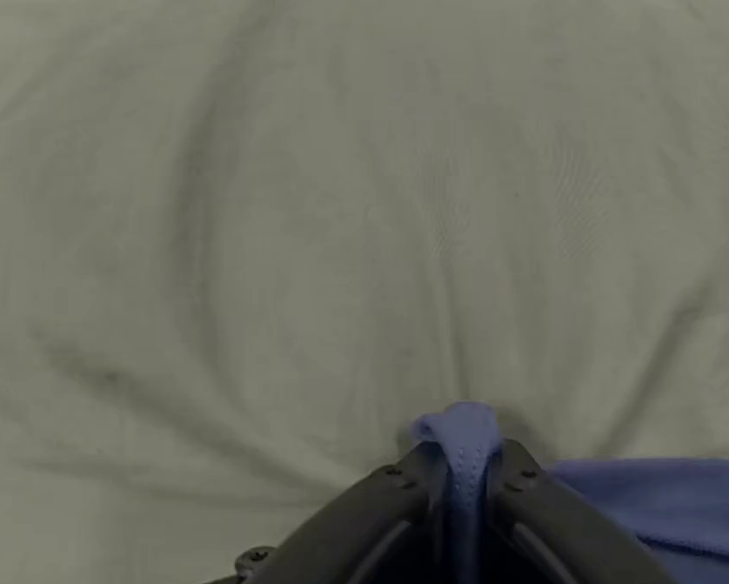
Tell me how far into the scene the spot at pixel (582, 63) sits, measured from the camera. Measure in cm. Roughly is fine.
~14cm

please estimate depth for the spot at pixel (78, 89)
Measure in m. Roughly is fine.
~0.18m

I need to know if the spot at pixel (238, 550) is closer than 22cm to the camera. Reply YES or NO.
YES

